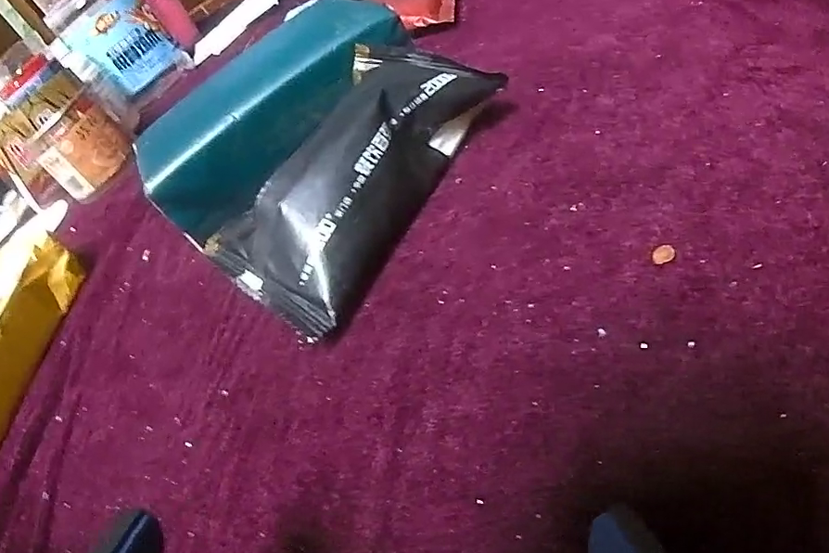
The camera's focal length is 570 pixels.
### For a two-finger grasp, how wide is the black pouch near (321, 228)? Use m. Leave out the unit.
0.049

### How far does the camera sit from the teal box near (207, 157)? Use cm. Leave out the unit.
23.9

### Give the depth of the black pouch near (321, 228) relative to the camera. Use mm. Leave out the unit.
190

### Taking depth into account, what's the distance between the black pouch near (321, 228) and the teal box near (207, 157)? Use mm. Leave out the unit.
89

